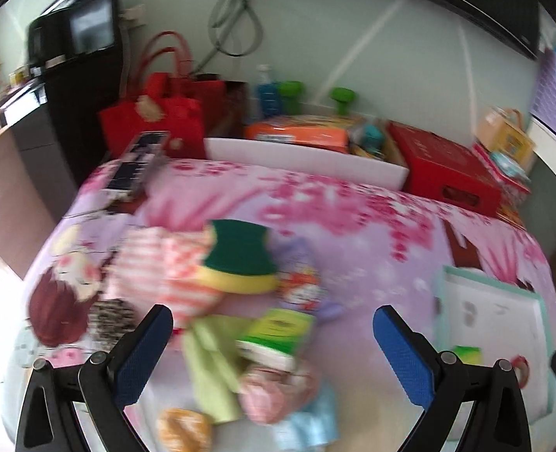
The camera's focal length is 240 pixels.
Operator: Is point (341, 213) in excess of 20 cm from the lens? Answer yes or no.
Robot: yes
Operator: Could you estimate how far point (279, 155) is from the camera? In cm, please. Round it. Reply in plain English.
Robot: Looks like 45 cm.
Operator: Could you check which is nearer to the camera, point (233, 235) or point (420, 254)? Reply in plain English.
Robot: point (233, 235)
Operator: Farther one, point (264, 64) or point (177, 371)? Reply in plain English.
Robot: That would be point (264, 64).
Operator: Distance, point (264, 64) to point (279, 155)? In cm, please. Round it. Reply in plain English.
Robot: 32 cm or so.
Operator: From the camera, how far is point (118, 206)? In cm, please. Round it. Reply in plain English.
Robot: Looks like 34 cm.
